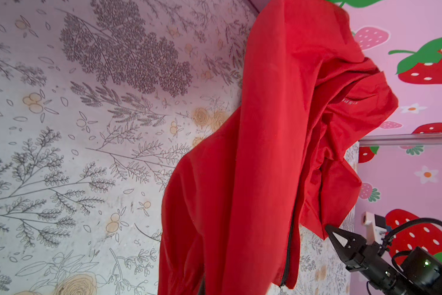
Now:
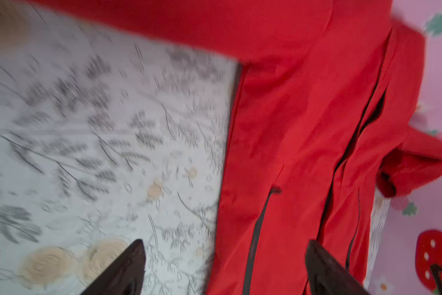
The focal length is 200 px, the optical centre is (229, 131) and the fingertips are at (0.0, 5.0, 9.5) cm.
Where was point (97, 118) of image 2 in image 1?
[52, 176]
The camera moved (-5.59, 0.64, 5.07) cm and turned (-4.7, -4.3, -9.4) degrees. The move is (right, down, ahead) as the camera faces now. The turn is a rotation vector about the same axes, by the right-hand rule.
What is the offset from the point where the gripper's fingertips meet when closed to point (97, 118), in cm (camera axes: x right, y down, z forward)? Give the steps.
Match in image 1: (52, 176)
Lens distortion: small
With the camera's turn undone = (52, 176) rotated by (4.7, 4.3, 9.4) degrees = (75, 131)
Disparity in x = 75 - 97 = -22 px
Pixels from centre = 75 - 229 = -154 px
Depth = (focal length * move right - pixels from centre * move ahead) / disparity = (200 * (-5.59) - (-154) * 5.07) / (-22) = (-1118 - (-780.78)) / (-22) = -337.22 / (-22) = 15.3 cm
Right of the camera = (x - centre x) * depth / focal length = (97 - 229) * 15.3 / 200 = -10.1 cm
Down from the camera = (y - centre y) * depth / focal length = (118 - 131) * 15.3 / 200 = -1.0 cm
Offset = (right, down, depth) - fingertips = (-10.1, -1.0, 15.3) - (0.0, 5.0, 9.5) = (-10.1, -6.0, 5.8) cm
If I closed now, would that point be between the fingertips? no
